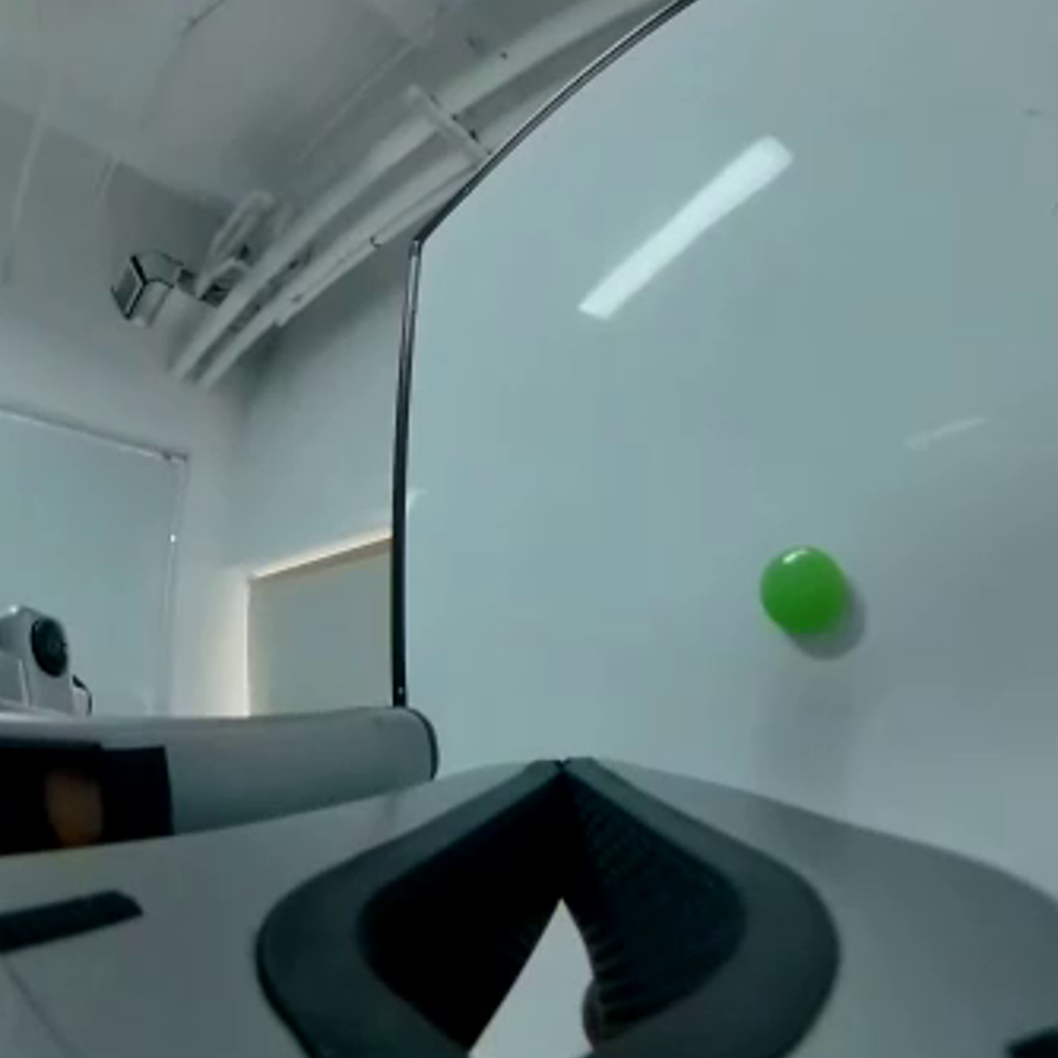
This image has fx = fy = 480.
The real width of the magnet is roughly 2.9 cm.
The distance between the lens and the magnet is 15.1 cm.
